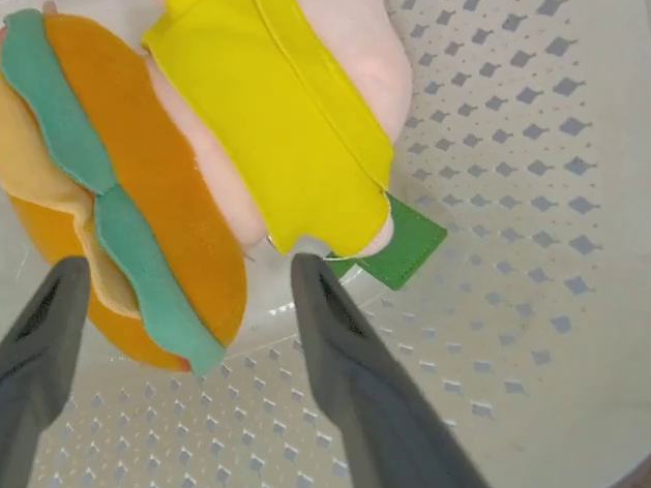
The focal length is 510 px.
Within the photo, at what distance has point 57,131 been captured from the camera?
142 millimetres

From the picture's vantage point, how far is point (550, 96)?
0.626 feet

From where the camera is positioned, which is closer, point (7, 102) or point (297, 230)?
point (7, 102)

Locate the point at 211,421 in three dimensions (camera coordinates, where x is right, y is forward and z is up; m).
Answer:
(-0.047, 0.204, -0.074)

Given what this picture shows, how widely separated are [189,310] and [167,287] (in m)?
0.012

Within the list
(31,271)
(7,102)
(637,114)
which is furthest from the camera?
(31,271)

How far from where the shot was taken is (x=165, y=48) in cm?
16.8

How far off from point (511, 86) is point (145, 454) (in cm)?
19.6

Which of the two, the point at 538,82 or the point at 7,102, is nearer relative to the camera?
the point at 7,102

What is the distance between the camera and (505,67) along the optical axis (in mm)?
205

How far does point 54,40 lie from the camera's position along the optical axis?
0.480 feet

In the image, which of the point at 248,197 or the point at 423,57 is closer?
the point at 248,197

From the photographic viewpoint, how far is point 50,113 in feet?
0.466

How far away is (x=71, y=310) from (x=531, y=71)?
0.577 feet

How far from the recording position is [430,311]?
232 mm

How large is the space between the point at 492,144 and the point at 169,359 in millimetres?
151

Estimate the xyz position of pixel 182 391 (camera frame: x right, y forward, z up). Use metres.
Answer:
(-0.066, 0.225, -0.069)

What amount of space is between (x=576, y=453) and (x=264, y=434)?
9.8 cm

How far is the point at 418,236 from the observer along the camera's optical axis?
0.784 feet

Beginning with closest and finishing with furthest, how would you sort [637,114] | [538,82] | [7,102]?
[7,102] → [637,114] → [538,82]

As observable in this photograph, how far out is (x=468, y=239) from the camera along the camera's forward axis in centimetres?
23.2

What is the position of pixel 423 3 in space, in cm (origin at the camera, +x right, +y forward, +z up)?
(4.0, 22.6, 10.2)

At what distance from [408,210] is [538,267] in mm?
60
